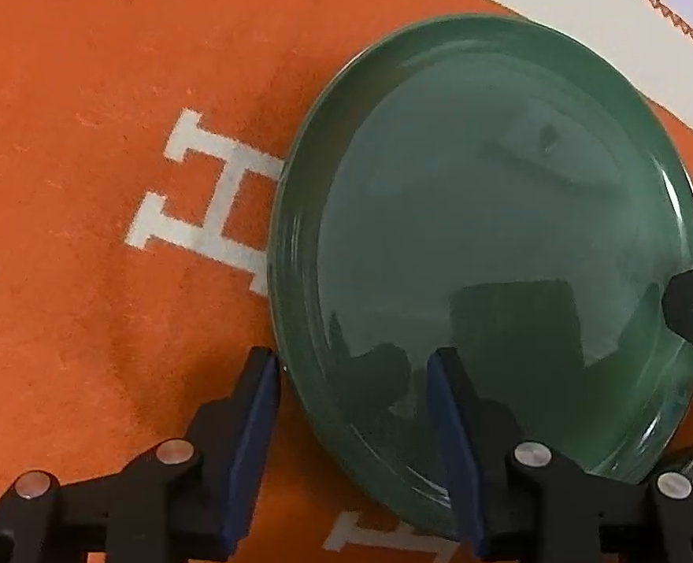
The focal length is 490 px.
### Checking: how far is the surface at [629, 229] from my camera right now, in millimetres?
around 164 millimetres

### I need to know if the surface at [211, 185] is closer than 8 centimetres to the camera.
nope

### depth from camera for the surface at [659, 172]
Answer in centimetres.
around 16 centimetres

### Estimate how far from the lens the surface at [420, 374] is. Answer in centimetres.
around 14 centimetres

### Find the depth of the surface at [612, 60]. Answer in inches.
around 7 inches

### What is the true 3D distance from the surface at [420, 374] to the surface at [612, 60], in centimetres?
around 17 centimetres

